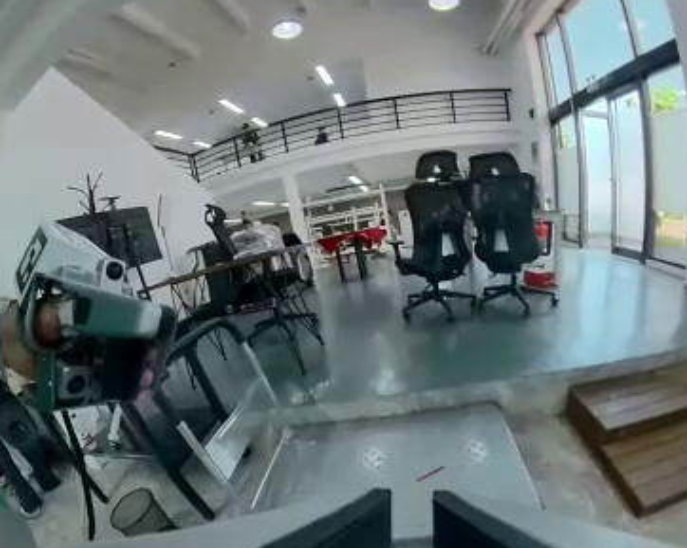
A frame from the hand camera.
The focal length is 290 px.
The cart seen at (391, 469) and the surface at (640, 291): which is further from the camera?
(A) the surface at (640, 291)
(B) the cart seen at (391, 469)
A
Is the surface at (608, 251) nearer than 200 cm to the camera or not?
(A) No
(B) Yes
A
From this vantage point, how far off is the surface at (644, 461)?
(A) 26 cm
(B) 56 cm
B
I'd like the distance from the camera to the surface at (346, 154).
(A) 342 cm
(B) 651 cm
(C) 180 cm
B
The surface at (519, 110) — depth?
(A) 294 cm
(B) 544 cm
B
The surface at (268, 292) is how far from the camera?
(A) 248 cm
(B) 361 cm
A
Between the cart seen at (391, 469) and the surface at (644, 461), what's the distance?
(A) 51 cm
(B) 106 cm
B
